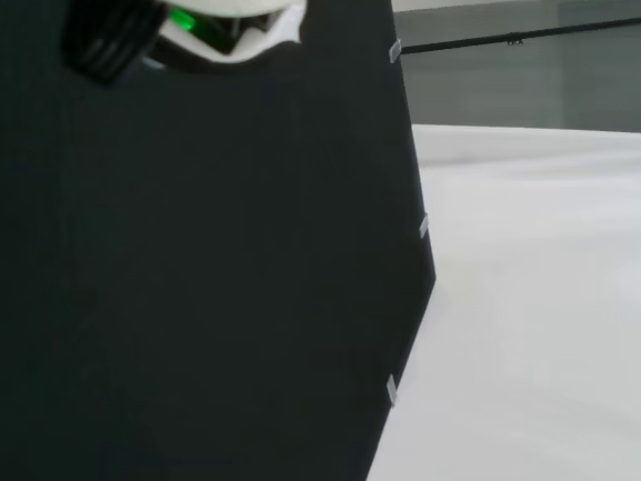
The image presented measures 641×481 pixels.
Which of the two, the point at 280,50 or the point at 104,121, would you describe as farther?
the point at 280,50

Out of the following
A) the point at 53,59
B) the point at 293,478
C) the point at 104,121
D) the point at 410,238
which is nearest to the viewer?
the point at 53,59

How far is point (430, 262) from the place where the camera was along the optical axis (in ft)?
3.631

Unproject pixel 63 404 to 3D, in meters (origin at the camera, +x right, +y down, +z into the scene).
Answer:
(-0.145, 0.093, 0.386)

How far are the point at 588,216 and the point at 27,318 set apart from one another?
3.264 ft

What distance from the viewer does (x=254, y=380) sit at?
0.588m

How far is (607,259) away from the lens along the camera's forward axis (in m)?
1.068

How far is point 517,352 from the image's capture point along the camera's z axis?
3.171 ft

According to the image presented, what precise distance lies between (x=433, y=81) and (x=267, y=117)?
65.78 inches

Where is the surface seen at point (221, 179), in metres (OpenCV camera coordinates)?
(-0.077, -0.048, 0.528)

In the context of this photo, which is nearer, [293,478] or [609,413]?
[293,478]

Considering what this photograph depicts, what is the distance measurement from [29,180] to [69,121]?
45 mm

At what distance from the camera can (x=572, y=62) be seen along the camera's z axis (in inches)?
84.42

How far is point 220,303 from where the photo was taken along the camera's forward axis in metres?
0.532

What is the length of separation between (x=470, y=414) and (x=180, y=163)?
23.28 inches

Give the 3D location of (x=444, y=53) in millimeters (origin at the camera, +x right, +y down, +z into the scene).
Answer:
(408, -614, 2237)

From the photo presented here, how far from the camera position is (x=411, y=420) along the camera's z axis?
36.11 inches

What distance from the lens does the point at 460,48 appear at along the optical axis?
7.244 feet

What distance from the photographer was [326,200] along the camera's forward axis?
0.717 metres

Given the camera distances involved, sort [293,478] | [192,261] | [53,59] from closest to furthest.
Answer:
[53,59]
[192,261]
[293,478]

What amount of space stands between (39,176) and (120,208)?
66mm

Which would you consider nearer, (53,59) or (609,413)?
(53,59)

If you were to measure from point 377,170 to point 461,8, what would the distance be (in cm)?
153.1
